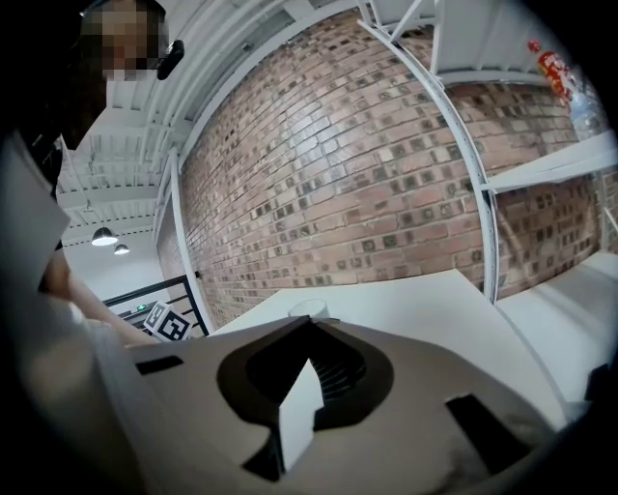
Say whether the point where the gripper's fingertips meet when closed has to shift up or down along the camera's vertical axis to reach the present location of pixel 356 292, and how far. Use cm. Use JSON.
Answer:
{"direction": "down", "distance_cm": 12.7}

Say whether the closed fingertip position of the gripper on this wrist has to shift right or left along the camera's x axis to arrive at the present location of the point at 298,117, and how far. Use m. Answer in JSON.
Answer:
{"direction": "left", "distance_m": 0.047}

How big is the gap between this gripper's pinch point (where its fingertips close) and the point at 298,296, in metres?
0.560

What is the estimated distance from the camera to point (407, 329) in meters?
0.253

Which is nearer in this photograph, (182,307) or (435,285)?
(435,285)

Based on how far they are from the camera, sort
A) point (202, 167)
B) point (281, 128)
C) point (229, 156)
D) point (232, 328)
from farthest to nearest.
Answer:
point (202, 167), point (229, 156), point (281, 128), point (232, 328)

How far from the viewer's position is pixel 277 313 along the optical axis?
1.691 ft

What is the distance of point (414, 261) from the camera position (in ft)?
1.505

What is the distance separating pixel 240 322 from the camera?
0.500m

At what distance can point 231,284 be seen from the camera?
1.108 m

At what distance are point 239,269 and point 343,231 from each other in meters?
0.799

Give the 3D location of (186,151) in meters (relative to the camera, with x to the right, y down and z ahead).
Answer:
(-1.492, -1.123, 1.271)

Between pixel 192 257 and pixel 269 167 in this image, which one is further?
pixel 192 257

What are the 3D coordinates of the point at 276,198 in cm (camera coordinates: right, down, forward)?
(-17.0, -23.1, 71.5)

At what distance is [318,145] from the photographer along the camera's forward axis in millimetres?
559

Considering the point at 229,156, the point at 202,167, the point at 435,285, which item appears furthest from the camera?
the point at 202,167

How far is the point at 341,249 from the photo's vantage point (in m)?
0.592

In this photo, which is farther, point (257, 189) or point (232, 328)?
point (257, 189)

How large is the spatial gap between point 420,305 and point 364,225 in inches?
12.96

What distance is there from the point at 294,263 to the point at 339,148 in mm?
558

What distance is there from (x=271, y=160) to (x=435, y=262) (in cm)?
86.4

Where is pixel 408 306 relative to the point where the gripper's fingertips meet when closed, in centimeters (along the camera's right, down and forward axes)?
(26.7, 11.3, 21.7)

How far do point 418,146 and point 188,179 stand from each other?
206.1 centimetres

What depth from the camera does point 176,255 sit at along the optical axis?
175.1 centimetres

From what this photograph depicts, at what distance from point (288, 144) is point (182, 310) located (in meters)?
2.048

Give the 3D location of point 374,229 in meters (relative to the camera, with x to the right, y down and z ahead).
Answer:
(0.239, -0.053, 0.515)

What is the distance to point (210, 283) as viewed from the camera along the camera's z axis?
135.9 centimetres
